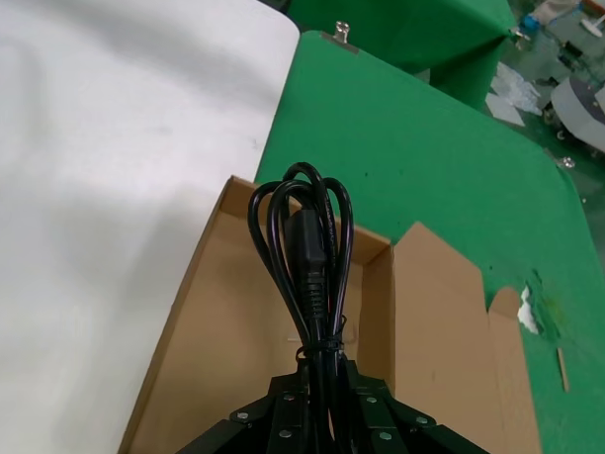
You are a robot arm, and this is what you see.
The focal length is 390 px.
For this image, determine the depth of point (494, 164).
68.4 centimetres

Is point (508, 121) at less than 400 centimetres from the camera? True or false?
true

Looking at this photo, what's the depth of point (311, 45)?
64.1 centimetres

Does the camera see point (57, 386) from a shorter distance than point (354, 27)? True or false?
true

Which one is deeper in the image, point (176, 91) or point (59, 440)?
point (176, 91)

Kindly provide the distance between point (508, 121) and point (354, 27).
199.3 centimetres

